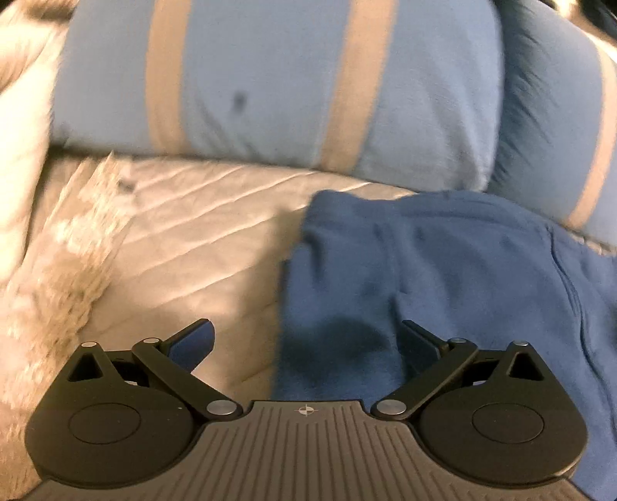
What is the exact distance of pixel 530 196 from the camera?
0.310 metres

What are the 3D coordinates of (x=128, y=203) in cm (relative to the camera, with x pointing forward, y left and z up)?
(26.6, 19.6, 6.0)

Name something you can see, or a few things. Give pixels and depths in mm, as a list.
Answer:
- blue garment (424, 278): 181 mm

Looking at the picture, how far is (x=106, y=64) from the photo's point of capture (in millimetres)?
201

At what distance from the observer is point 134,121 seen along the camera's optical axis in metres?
0.256

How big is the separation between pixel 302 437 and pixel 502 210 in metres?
0.244

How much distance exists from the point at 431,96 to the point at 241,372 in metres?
0.310

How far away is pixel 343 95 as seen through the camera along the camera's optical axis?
0.823 feet

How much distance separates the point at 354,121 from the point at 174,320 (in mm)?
256

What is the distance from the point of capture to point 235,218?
275 millimetres

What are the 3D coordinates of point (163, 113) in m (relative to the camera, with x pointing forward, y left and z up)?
(0.257, 0.159, 0.161)

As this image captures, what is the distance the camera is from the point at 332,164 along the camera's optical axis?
316mm

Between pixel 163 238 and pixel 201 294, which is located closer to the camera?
pixel 201 294

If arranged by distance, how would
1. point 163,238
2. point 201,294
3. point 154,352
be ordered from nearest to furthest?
1. point 154,352
2. point 201,294
3. point 163,238

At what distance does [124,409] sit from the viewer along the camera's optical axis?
0.051 m

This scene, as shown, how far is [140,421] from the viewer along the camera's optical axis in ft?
0.160

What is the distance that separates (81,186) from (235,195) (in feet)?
0.595

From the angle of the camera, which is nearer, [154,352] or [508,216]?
[154,352]
